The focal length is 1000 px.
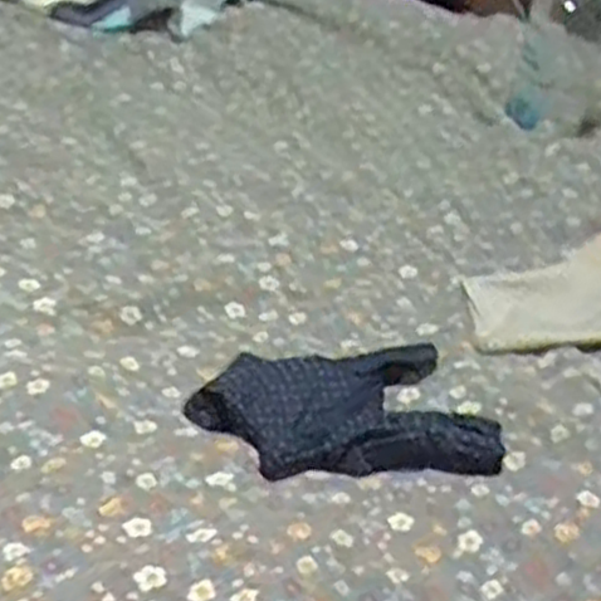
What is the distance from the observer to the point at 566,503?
1.627ft

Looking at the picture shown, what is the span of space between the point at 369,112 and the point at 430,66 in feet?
0.385

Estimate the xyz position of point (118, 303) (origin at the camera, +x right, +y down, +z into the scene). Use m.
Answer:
(-0.114, 0.002, 0.636)

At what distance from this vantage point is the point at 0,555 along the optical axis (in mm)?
453

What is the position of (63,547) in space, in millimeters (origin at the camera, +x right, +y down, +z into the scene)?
(-108, 113, 460)

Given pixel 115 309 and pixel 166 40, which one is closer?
pixel 115 309

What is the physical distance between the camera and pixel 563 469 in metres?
0.524

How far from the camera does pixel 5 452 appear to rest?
51.4 cm

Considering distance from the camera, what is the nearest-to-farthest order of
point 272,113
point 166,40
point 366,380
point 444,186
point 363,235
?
point 366,380 → point 363,235 → point 444,186 → point 272,113 → point 166,40

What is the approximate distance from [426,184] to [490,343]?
0.231m

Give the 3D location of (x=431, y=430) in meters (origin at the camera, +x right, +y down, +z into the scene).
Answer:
(0.069, 0.068, 0.518)

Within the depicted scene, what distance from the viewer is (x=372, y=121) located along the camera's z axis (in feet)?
3.015

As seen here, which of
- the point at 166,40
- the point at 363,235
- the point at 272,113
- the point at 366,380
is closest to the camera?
the point at 366,380

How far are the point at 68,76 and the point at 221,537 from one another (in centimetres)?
64.7

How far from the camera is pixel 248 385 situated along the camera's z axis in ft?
1.797

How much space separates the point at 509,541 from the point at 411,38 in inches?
28.01

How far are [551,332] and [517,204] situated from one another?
186mm

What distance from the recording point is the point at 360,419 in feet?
1.744

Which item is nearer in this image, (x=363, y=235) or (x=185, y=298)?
(x=185, y=298)

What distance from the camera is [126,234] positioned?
71.7cm

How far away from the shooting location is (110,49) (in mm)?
1037

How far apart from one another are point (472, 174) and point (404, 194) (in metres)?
0.062

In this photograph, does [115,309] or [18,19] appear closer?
[115,309]
